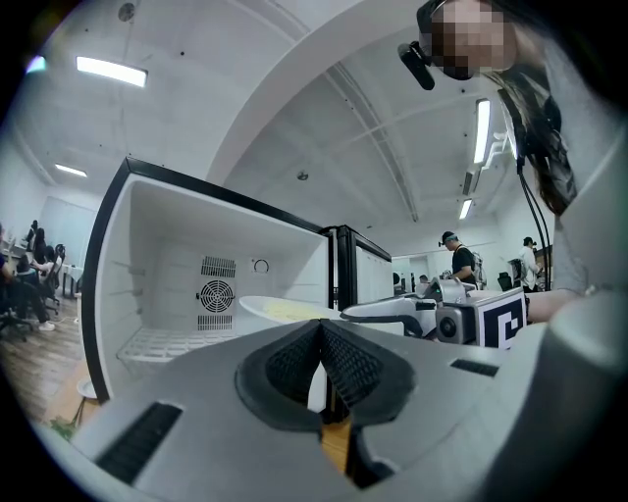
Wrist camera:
Which is the more distant of point (353, 355) and point (393, 128)?
Answer: The more distant is point (393, 128).
Which one is farther, camera-wise: point (338, 153) or point (415, 333)?
Answer: Point (338, 153), by depth.
Along the viewing direction, how far away is point (331, 282)?
Answer: 32cm or so.
